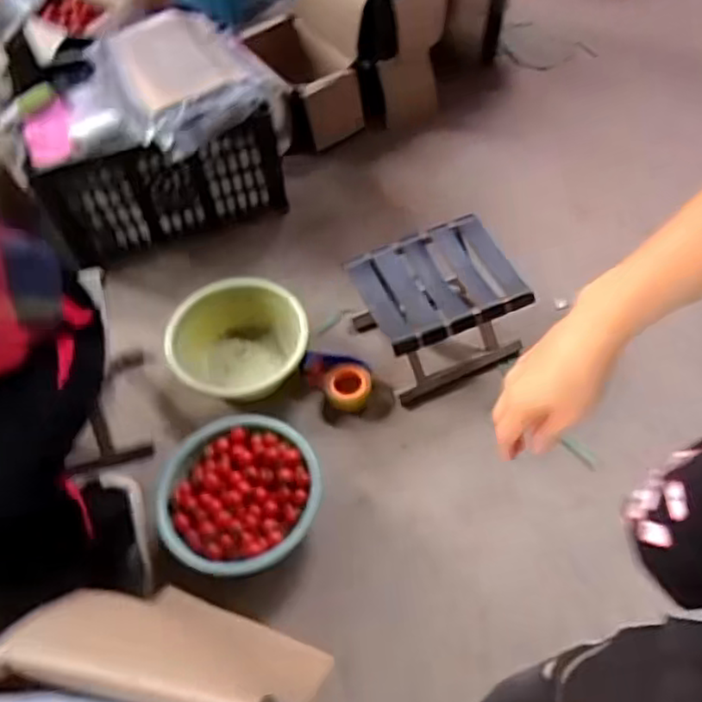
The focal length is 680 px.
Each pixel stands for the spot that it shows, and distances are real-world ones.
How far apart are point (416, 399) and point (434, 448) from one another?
105mm

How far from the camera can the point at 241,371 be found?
1399 millimetres

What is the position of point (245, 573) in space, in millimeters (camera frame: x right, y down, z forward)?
(-161, 348, 1119)

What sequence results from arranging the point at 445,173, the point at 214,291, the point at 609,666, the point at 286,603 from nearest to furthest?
1. the point at 609,666
2. the point at 286,603
3. the point at 214,291
4. the point at 445,173

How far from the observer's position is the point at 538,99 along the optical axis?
6.228ft

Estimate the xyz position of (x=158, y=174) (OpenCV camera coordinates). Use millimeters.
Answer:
(-396, -371, 1457)

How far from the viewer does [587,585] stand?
1.107 meters

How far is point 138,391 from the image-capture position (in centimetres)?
137.5

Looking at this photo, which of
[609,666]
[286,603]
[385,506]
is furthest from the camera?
[385,506]

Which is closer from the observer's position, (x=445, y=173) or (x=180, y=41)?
(x=180, y=41)

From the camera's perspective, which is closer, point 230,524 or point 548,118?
point 230,524

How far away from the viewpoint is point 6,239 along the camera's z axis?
3.231 ft

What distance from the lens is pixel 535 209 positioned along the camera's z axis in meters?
1.828

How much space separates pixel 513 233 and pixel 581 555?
0.967 metres

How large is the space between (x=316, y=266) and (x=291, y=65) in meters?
0.499

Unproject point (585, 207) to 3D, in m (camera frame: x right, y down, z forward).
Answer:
(0.675, -0.414, 1.860)

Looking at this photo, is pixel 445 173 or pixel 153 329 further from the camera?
pixel 445 173

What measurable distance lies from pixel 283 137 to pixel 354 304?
581mm

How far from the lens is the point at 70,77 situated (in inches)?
56.76

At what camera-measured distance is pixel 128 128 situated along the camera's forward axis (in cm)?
134.1

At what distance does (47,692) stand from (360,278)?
32.02 inches

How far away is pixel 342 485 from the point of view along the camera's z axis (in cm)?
127.5

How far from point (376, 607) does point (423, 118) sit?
4.450 ft
